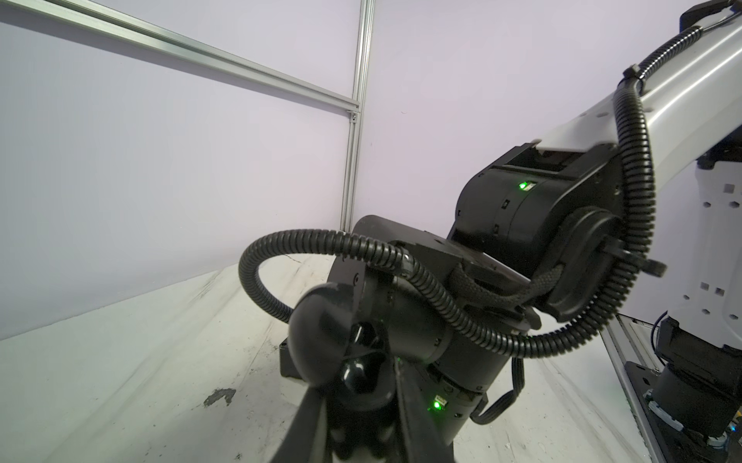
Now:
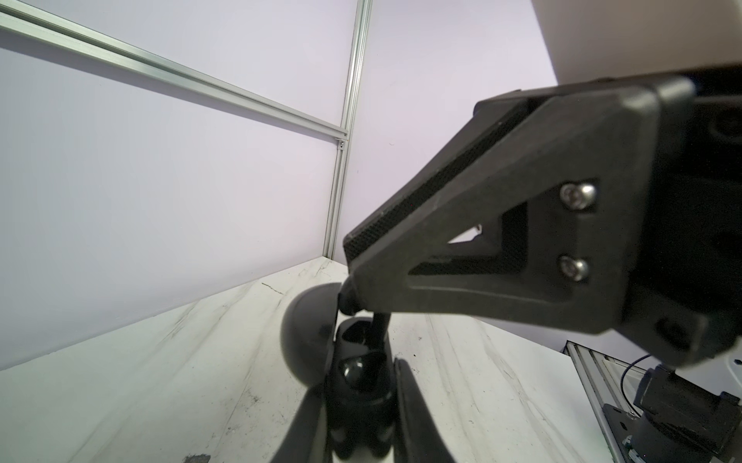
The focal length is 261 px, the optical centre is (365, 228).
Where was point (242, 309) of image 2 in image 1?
[263, 275]
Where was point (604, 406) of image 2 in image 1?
[626, 364]
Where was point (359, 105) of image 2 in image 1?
[370, 76]
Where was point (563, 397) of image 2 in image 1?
[582, 356]
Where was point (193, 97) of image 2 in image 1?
[206, 72]
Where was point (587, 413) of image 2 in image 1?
[607, 370]
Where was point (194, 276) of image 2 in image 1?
[218, 246]
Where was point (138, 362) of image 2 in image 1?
[173, 316]
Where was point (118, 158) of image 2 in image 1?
[143, 132]
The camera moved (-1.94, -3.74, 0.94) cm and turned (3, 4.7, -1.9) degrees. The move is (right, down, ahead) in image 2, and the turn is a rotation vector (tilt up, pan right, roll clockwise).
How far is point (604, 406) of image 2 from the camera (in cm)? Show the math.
Match in image 1: (626, 364)
Lens distortion: small, but non-square pixels can throw off triangulation
Depth by eye: about 45.5 cm
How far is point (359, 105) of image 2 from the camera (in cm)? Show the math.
Match in image 1: (370, 76)
Lens distortion: small, but non-square pixels can throw off triangulation
Depth by eye: about 83.9 cm
